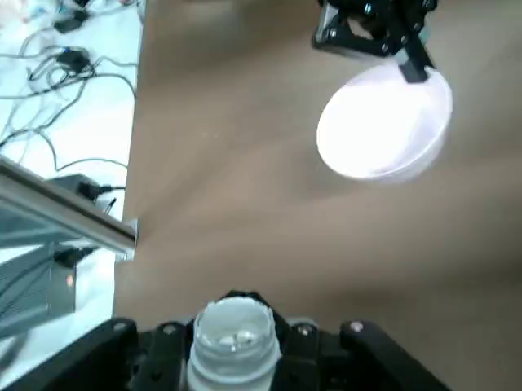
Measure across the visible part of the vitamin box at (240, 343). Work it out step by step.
Actual span ≈ 2.8 cm
Opposite edges: (192, 343), (279, 343)
Apparent span = 279 - 192 = 87 px
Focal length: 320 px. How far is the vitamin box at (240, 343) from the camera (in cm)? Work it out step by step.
Distance = focal length × actual span / apparent span = 320 × 2.8 / 87 = 10.3 cm
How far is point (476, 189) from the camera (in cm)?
43.2
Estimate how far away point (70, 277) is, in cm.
56.0
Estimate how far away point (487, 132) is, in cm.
46.2
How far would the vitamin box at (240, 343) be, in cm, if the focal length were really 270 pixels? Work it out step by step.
Distance = focal length × actual span / apparent span = 270 × 2.8 / 87 = 8.7 cm
